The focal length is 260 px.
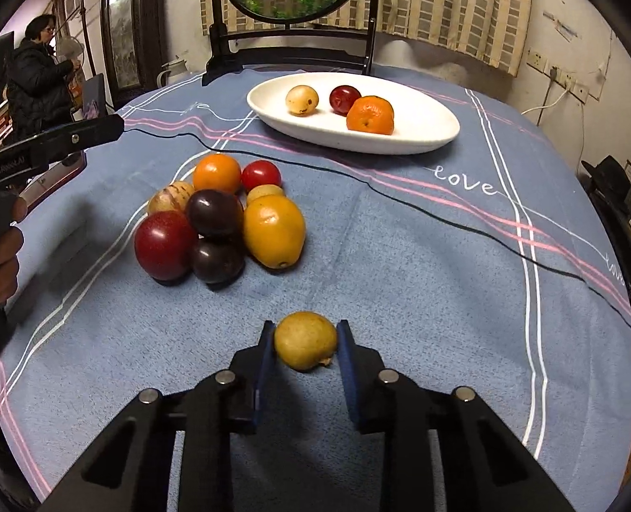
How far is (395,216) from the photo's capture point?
175mm

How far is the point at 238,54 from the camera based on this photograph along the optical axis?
440 millimetres

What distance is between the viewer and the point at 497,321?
128 mm

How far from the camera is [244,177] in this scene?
0.597 feet

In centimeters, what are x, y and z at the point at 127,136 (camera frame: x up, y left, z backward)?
(18.6, 28.4, -28.4)

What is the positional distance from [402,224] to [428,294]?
54 mm

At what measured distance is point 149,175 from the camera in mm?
215

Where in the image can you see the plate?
[428,132]

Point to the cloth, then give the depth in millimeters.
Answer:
(415,258), 155 millimeters

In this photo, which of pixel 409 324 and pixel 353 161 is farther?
pixel 353 161

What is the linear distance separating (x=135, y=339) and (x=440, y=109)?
399 mm

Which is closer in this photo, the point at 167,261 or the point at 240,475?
the point at 240,475

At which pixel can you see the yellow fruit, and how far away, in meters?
(305, 340), 0.106 meters

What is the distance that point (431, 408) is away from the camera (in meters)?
0.065

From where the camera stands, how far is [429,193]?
196 mm

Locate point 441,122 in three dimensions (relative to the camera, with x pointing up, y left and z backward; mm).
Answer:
(165, -156, -260)

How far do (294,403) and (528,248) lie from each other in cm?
20.9

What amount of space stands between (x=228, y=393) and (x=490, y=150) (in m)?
0.364

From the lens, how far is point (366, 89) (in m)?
0.332

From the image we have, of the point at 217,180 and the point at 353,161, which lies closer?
the point at 217,180
